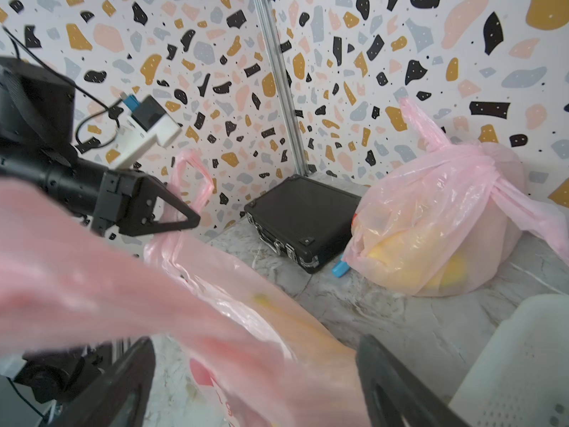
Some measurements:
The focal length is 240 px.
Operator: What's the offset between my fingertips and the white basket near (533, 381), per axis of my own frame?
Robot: 269 mm right, 154 mm down, 79 mm forward
